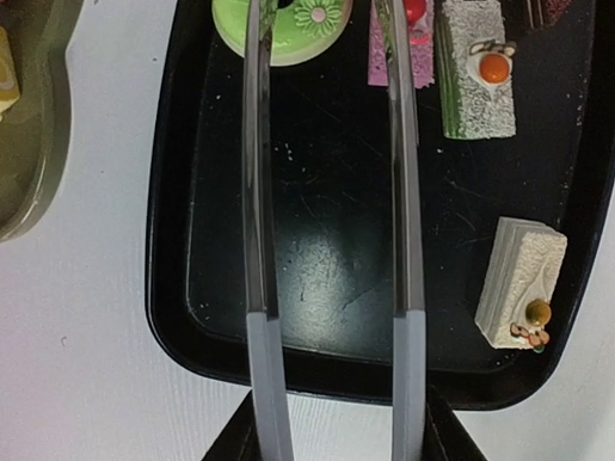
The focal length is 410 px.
Q1. In the camera image, if the gripper moves a little to the right, is it moving away from or toward the white cake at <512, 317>?
A1. Toward

Q2. If I tell you to grab whichever is farther left in the image, which do you take, the green doughnut or the red cherry at <417, 0>?
A2. The green doughnut

Q3. Counting pixel rows from the top of the image, which of the white cake or the green doughnut has the lower row index?
A3. The green doughnut

Q4. Sweeping the red cherry at <417, 0> farther from the green doughnut: fingers go on which side of the red cherry at <417, 0>, right or left, in the camera view?
A4. Left

Q5. Does dragging the black tray at <549, 173> leftward take it away from the middle of the image?
A5. No

